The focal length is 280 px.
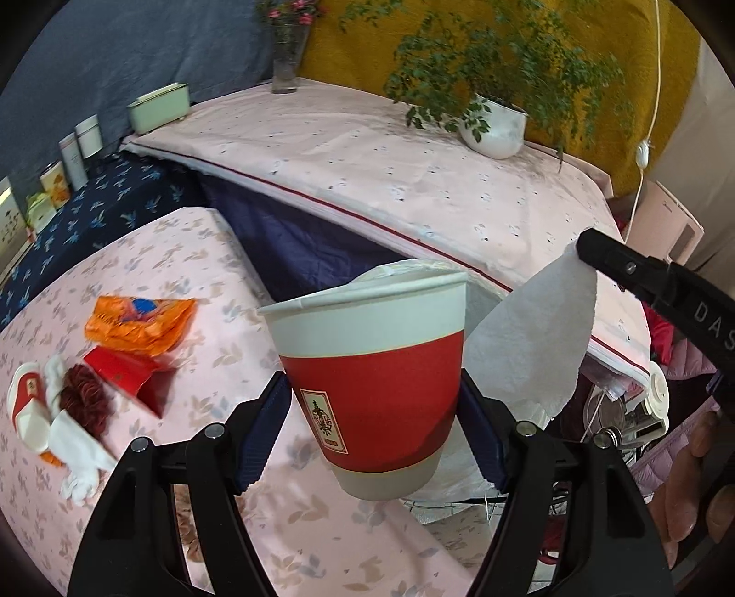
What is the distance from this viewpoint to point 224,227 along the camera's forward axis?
400mm

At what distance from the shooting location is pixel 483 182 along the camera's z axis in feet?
1.521

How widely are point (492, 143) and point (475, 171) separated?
0.401ft

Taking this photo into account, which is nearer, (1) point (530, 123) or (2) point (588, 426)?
(2) point (588, 426)

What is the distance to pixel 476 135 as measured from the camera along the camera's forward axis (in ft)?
1.709

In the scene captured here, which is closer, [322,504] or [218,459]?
[218,459]

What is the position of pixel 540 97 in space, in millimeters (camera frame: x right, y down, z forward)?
(316, -369, 349)

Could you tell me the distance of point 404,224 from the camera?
33.7 cm

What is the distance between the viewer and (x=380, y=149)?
0.484 m

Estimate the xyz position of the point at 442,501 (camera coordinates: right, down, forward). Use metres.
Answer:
(0.056, 0.155, 0.169)

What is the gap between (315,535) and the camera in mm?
158

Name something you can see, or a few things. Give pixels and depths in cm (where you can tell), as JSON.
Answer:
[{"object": "red box", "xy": [124, 372]}, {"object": "low table", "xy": [222, 413]}, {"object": "flattened cup", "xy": [28, 409]}, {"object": "dark red scrunched ball", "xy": [85, 400]}, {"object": "white paper napkin", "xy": [533, 331], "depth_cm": 14.4}, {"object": "orange wrapper", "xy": [143, 322]}]

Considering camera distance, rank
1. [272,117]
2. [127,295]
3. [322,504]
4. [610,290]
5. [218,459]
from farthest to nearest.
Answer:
[272,117] > [610,290] > [127,295] > [322,504] > [218,459]

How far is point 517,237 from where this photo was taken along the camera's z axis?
363 mm

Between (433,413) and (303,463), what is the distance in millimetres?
154

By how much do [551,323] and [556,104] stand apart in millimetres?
522

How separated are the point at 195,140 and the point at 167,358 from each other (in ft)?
1.578

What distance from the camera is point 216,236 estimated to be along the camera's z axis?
34.6 cm
